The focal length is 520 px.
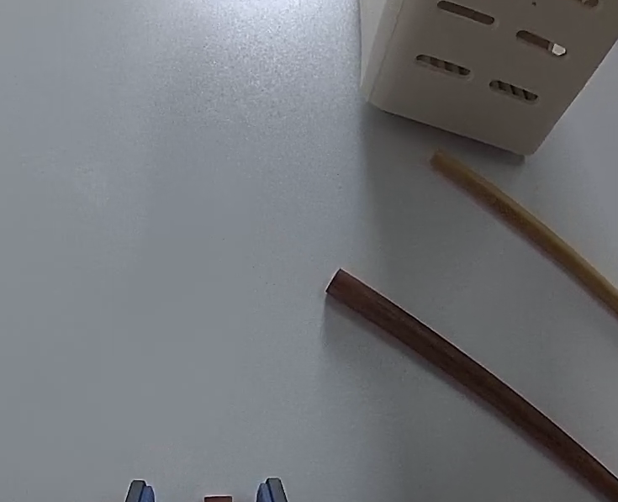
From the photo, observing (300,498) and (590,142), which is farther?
(590,142)

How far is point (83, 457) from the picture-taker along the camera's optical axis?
0.117 meters

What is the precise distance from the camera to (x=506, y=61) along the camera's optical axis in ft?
0.536

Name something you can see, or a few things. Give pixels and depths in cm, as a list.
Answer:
- tan chopstick [615, 303]: 18.2 cm
- dark brown chopstick [545, 436]: 14.7 cm

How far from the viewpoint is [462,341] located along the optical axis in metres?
0.159

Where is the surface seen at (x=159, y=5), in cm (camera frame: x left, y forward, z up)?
(6.2, 21.7, 11.9)

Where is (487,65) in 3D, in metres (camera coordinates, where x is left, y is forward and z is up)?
(-0.064, 0.167, 0.067)

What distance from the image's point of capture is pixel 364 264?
0.164m

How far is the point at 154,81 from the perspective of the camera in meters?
0.189

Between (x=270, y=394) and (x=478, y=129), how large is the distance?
0.132 meters

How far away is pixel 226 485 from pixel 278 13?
202mm

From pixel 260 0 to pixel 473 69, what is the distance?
0.113 metres

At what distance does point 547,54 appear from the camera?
0.154 m

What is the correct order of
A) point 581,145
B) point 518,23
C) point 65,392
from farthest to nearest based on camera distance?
point 581,145
point 518,23
point 65,392

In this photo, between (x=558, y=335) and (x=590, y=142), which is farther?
(x=590, y=142)

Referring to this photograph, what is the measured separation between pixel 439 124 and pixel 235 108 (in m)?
0.078

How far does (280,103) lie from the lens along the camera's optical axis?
19.4 cm

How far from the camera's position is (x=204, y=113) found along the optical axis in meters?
0.184
